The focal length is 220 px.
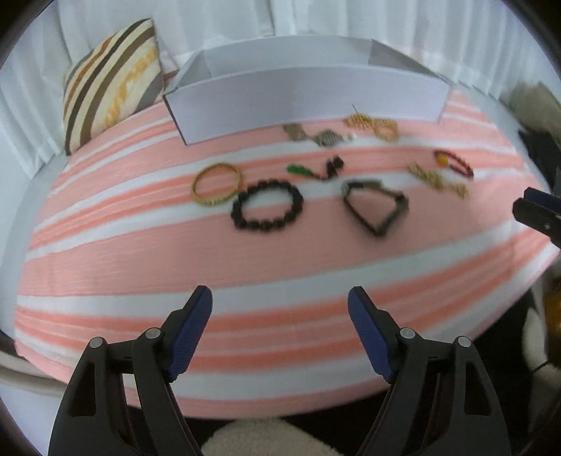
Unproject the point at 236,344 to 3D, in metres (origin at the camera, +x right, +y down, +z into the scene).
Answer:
(-0.036, 0.095, 0.164)

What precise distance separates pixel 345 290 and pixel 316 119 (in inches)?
10.24

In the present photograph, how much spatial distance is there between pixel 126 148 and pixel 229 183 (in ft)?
0.935

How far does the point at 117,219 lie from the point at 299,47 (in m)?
0.557

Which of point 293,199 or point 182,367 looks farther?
point 293,199

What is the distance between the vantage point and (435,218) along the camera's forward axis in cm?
20.9

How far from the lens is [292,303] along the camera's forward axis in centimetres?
17.9

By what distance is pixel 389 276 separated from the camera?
182mm

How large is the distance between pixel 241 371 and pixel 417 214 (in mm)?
243

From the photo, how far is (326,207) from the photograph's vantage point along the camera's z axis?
226mm

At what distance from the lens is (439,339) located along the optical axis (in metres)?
0.145

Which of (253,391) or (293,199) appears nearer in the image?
(253,391)

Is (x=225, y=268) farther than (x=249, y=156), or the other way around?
(x=249, y=156)

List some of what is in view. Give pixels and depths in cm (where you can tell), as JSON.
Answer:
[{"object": "white box", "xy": [309, 102], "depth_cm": 27.5}, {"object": "dark angular bracelet", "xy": [376, 205]}, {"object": "black bead bracelet", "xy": [267, 209]}, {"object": "gold bangle", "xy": [217, 182]}, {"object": "striped cushion", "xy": [113, 81]}, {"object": "pink-and-white striped cloth", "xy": [141, 252], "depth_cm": 21.6}]

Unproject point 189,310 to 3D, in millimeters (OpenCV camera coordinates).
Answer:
(-40, 35, 86)

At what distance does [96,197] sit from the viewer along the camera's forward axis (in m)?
0.276

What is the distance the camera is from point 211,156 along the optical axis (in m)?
0.284

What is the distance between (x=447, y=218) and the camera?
206 millimetres
